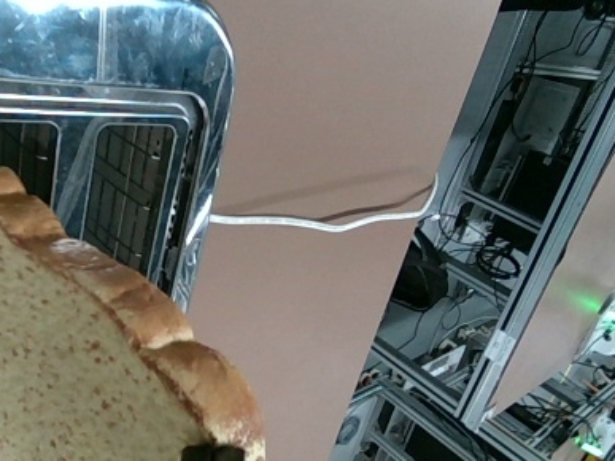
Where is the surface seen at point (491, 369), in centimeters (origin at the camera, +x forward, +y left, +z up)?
(146.3, -42.7, -32.6)

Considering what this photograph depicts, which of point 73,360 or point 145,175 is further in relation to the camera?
point 145,175

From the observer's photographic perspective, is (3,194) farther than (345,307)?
No

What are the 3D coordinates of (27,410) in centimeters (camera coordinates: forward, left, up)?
(19.6, 9.4, -6.1)

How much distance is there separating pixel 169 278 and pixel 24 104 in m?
0.117

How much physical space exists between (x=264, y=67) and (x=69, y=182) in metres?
0.314

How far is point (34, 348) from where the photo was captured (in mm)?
188

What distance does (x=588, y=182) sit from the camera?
1.265 m

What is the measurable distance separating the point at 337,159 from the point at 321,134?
45 millimetres

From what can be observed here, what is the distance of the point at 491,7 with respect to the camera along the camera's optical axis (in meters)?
0.705

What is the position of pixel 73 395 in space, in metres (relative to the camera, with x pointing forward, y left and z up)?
(0.179, 0.071, -0.050)

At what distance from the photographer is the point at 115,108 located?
224mm

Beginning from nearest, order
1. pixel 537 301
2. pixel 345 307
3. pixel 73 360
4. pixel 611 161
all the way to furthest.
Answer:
1. pixel 73 360
2. pixel 345 307
3. pixel 611 161
4. pixel 537 301

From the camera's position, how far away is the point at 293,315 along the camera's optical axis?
71.4cm

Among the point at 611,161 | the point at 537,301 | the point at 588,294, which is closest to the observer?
the point at 611,161

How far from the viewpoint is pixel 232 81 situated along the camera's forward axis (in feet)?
0.862

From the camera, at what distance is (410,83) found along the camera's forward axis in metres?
0.664

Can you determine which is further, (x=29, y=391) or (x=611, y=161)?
(x=611, y=161)

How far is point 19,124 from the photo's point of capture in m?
0.207

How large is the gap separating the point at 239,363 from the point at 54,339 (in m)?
0.518

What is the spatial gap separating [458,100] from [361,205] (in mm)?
177

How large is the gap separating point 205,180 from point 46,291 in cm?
11.2

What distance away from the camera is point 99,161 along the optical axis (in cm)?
28.2
